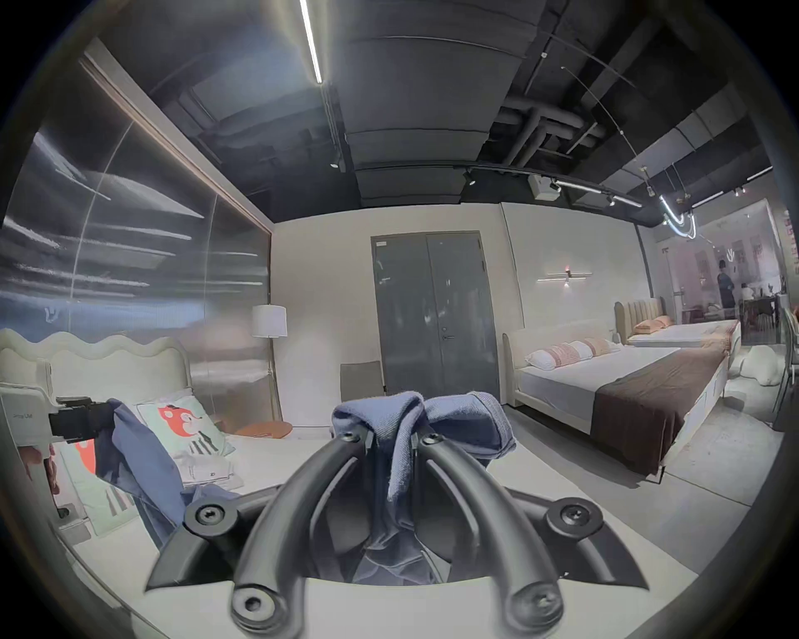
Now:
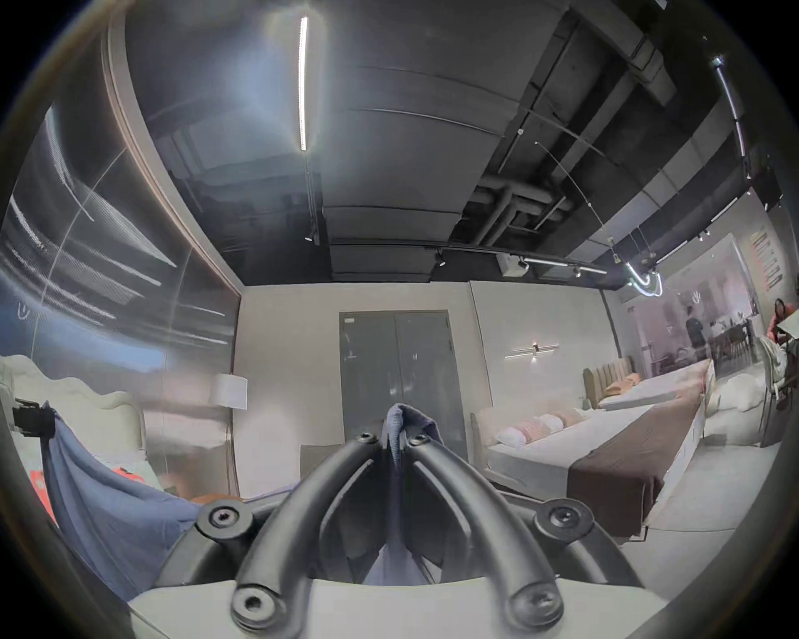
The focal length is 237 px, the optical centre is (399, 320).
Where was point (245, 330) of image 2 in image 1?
[278, 266]
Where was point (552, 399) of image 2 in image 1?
[583, 327]
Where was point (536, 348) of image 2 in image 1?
[568, 274]
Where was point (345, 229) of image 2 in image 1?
[370, 154]
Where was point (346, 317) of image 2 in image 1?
[378, 241]
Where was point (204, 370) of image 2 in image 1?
[242, 311]
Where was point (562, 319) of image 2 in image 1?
[595, 248]
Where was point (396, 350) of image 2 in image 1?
[429, 271]
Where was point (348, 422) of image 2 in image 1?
[385, 344]
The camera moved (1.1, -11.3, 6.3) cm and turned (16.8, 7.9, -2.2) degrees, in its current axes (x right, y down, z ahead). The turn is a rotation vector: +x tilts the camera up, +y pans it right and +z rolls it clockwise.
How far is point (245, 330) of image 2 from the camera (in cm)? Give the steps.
Same point in image 1: (278, 266)
Lens distortion: too large to triangulate
Depth ≈ 261.0 cm
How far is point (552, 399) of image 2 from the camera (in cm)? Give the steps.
Same point in image 1: (583, 327)
Lens distortion: too large to triangulate
Depth ≈ 278.0 cm
